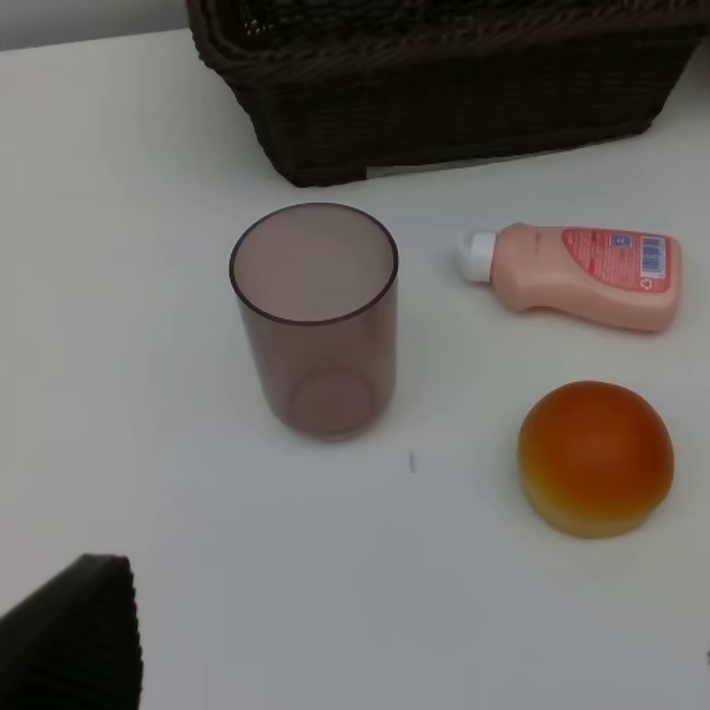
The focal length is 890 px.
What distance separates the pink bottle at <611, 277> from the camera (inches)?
17.6 in

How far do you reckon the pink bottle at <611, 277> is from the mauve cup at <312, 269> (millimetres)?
154 mm

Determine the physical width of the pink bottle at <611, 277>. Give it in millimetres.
43 mm

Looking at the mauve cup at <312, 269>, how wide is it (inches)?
2.5 in

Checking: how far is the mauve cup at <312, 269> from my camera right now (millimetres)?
390 mm

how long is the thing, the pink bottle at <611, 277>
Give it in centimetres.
11.2 cm

